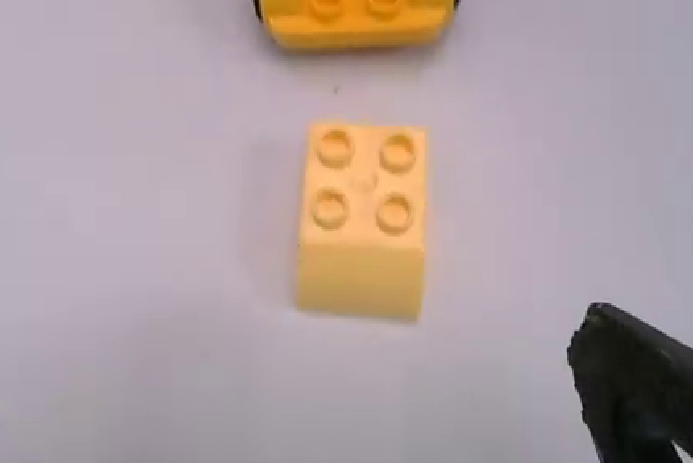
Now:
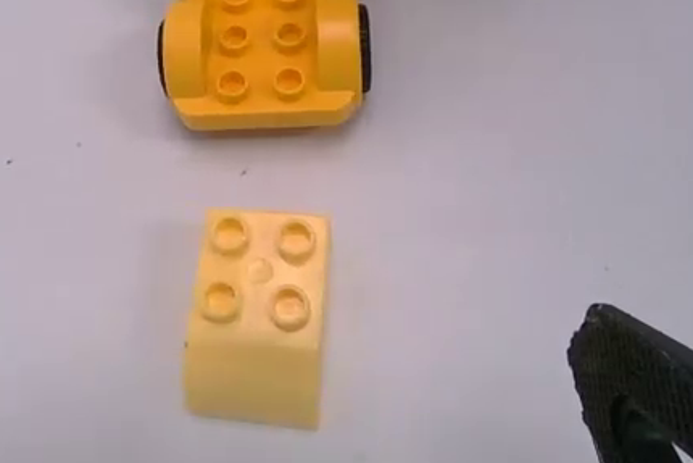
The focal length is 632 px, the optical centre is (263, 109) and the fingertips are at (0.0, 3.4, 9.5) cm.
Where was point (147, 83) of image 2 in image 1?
[232, 1]
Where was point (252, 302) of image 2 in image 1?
[359, 208]
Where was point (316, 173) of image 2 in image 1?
[407, 89]
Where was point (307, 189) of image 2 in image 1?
[399, 106]
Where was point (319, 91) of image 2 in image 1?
[412, 8]
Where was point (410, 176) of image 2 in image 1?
[500, 91]
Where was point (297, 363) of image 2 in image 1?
[404, 263]
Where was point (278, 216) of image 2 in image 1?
[382, 130]
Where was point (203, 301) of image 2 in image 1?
[314, 207]
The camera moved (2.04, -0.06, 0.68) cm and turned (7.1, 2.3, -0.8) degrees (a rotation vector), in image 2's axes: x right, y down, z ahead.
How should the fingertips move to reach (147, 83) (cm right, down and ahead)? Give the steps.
Match in image 1: (232, 1)
Lens distortion: small
Without the rotation = (232, 1) rotated by (-7.1, -2.3, 0.8) degrees = (208, 80)
Parallax in x = 208 - 147 = 61 px
Pixels from centre = 208 - 263 = -55 px
Depth = (focal length · move right - pixels from centre · move ahead) / parallax = (632 · 2.04 - (-55) · 0.68) / 61 = (1289.28 - (-37.4)) / 61 = 1326.68 / 61 = 21.7 cm
Right of the camera = (x - centre x) · depth / focal length = (147 - 263) · 21.7 / 632 = -4.0 cm
Down from the camera = (y - centre y) · depth / focal length = (83 - 109) · 21.7 / 632 = -0.9 cm
From the fingertips = (right, down, depth) - fingertips = (-4.0, -0.9, 21.7) - (0.0, 3.4, 9.5) = (-4.0, -4.3, 12.2) cm
Between the fingers? no
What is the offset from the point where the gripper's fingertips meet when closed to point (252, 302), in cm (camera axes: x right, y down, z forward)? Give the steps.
Match in image 1: (359, 208)
Lens distortion: small
Without the rotation = (359, 208) rotated by (-7.1, -2.3, 0.8) degrees = (333, 291)
Parallax in x = 333 - 252 = 81 px
Pixels from centre = 333 - 263 = 70 px
Depth = (focal length · move right - pixels from centre · move ahead) / parallax = (632 · 2.04 - 70 · 0.68) / 81 = (1289.28 - 47.6) / 81 = 1241.68 / 81 = 15.3 cm
Right of the camera = (x - centre x) · depth / focal length = (252 - 263) · 15.3 / 632 = -0.3 cm
Down from the camera = (y - centre y) · depth / focal length = (302 - 109) · 15.3 / 632 = 4.7 cm
From the fingertips = (right, down, depth) - fingertips = (-0.3, 4.7, 15.3) - (0.0, 3.4, 9.5) = (-0.3, 1.3, 5.8) cm
Between the fingers? no
